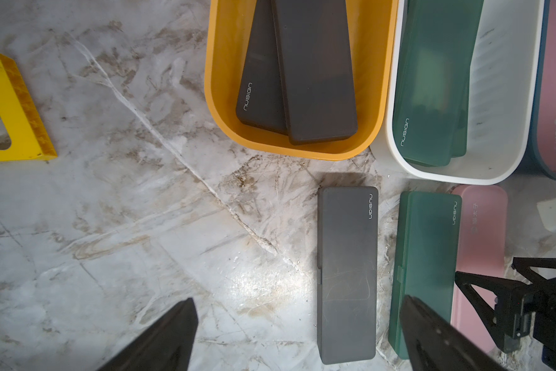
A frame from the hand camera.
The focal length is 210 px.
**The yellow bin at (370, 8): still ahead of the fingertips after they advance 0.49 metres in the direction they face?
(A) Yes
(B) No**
B

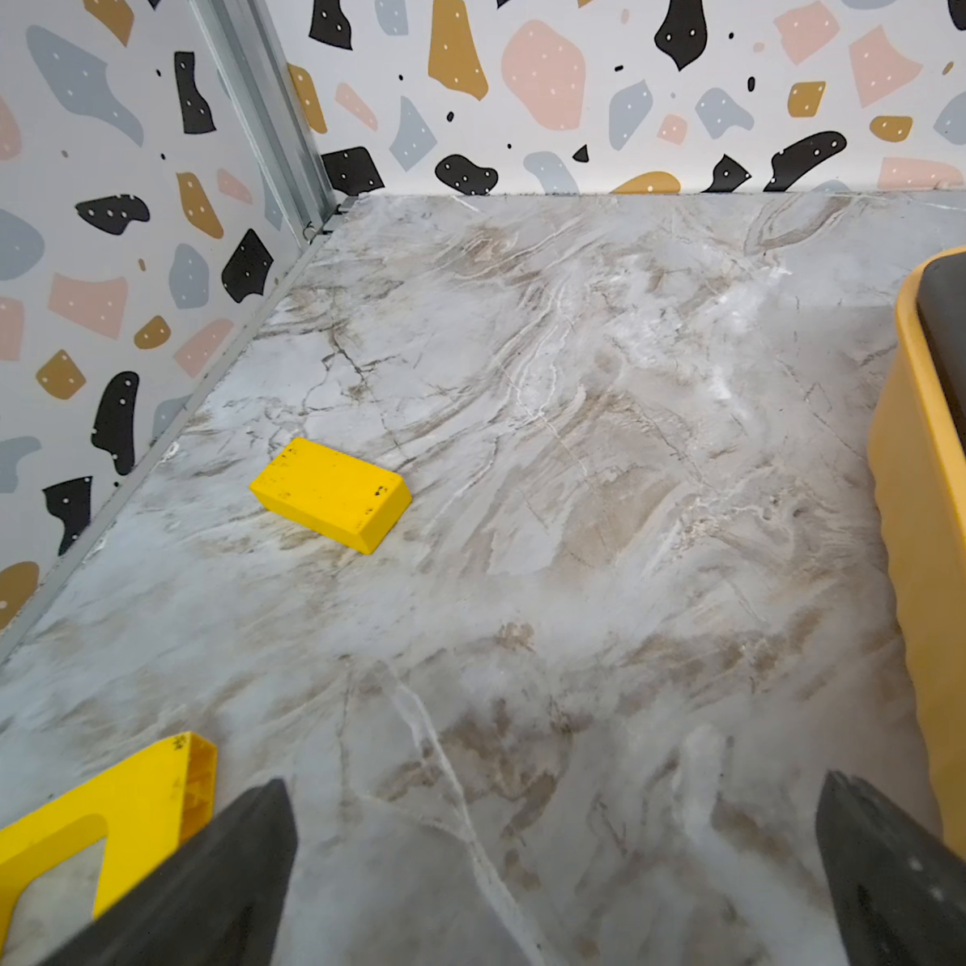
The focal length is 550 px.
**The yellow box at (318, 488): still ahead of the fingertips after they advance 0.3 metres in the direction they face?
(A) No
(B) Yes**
A

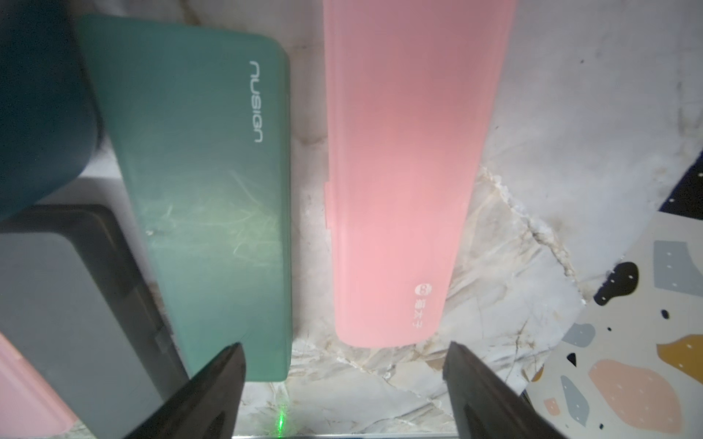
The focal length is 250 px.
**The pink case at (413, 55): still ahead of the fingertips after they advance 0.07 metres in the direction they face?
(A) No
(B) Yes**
A

